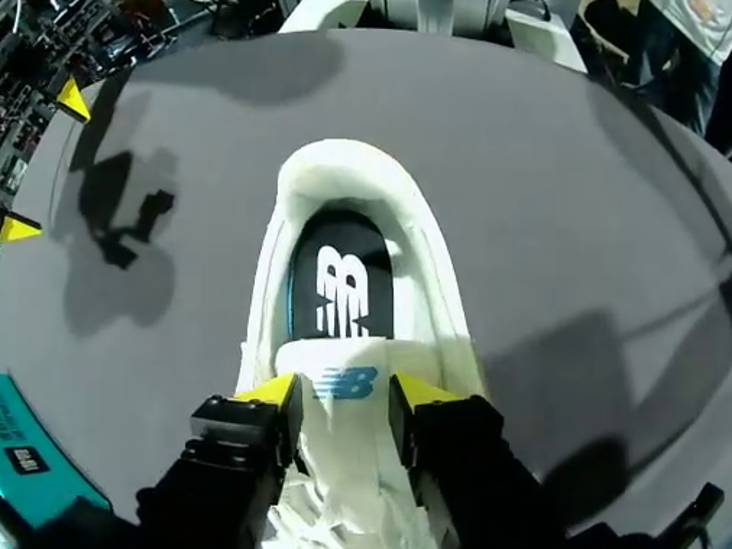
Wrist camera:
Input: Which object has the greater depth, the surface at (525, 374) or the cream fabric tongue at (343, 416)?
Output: The surface at (525, 374).
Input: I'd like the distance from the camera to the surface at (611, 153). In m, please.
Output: Approx. 0.212 metres.
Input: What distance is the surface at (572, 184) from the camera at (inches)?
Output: Approx. 8.2 inches.
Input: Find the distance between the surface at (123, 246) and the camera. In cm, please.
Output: Approx. 24.0 centimetres.
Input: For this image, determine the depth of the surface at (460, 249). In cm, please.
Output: Approx. 20.7 centimetres.
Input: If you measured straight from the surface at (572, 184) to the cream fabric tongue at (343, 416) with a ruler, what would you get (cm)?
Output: Approx. 24.6 centimetres.
